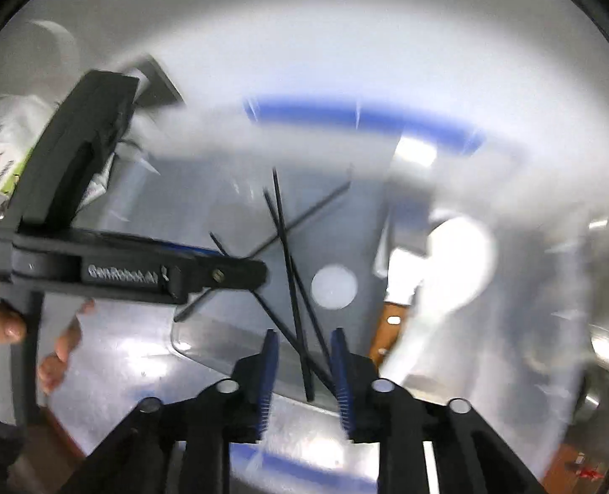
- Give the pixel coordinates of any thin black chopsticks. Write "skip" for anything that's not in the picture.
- (292, 283)
